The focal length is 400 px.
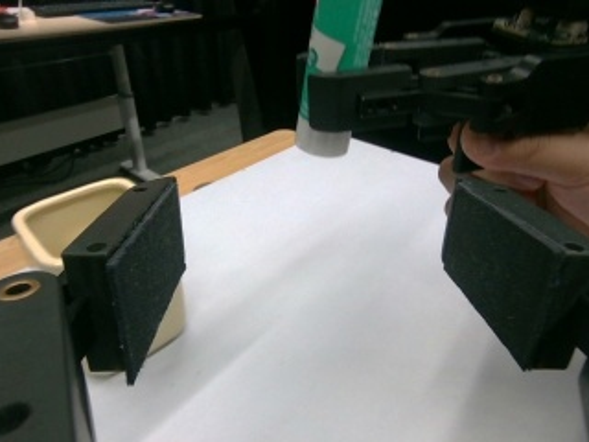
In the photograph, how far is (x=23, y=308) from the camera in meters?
0.062

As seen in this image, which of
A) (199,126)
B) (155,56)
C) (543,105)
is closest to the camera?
(543,105)

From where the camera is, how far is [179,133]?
2.363 meters

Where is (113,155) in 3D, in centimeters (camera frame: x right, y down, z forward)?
(-97.2, -35.1, 211.9)

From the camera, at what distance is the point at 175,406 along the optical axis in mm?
261

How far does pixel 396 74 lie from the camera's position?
15.3cm

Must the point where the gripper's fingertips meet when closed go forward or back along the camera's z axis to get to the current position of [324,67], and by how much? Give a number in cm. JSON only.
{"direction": "forward", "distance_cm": 5.2}

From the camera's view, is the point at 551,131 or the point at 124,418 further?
the point at 124,418

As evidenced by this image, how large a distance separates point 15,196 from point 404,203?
1.882 metres

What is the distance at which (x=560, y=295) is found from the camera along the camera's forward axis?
0.245ft

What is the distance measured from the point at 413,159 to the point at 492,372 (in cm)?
37.1

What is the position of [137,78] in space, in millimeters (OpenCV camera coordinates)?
(-866, -785, 2176)

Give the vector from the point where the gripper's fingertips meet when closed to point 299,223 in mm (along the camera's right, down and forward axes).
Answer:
(2, 7, 338)

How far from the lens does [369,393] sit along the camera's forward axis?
0.891ft

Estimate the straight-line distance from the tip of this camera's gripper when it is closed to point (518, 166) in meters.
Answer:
0.115

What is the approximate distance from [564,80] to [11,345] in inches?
7.14

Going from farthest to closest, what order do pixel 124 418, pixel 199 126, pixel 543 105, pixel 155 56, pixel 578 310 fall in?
pixel 199 126, pixel 155 56, pixel 124 418, pixel 543 105, pixel 578 310

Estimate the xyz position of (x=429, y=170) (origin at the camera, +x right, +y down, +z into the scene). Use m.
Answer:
(0.190, -0.071, 0.565)

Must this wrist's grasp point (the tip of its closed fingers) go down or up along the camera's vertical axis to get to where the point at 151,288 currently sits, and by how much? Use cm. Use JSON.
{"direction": "down", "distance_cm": 1.9}

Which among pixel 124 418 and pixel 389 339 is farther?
pixel 389 339

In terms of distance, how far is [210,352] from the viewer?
0.298m

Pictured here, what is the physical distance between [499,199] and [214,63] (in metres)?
2.701

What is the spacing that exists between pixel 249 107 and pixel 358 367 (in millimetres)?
1359

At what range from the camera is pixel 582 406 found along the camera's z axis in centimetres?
26.1

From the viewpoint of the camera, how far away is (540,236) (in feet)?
0.254

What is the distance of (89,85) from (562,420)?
2.216 metres

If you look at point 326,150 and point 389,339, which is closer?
point 326,150
